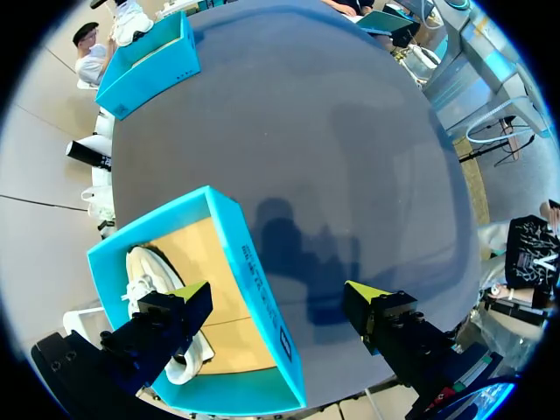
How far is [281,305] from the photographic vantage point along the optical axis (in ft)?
1.064

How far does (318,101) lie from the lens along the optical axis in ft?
1.176

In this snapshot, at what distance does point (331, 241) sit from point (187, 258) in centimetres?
28.1

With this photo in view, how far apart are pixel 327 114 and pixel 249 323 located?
46.8cm

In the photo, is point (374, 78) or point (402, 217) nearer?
point (402, 217)

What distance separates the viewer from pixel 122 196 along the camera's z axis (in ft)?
1.141

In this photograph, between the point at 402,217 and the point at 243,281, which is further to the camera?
the point at 402,217

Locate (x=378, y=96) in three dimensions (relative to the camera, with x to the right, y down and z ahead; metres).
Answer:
(0.261, -0.307, 0.360)

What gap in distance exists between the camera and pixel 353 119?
13.95 inches

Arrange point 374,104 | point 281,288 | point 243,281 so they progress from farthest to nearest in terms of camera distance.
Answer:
1. point 374,104
2. point 281,288
3. point 243,281

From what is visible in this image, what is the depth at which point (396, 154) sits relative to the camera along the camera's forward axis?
347 millimetres

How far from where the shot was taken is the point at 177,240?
1.090ft

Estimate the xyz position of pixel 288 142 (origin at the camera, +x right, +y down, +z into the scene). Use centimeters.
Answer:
(2.0, -14.3, 35.0)

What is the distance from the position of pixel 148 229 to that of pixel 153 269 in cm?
8.6

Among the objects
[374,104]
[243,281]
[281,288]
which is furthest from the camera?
[374,104]

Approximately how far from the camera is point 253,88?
36.4cm

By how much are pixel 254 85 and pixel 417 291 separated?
2.077 feet

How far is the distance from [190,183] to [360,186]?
0.346m

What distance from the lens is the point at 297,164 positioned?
0.346m

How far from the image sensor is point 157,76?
1.012ft

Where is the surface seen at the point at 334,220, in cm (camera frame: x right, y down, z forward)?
(10.5, 1.1, 33.7)

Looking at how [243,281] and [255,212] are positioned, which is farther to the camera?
[255,212]

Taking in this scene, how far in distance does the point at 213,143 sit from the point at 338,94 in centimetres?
31.2
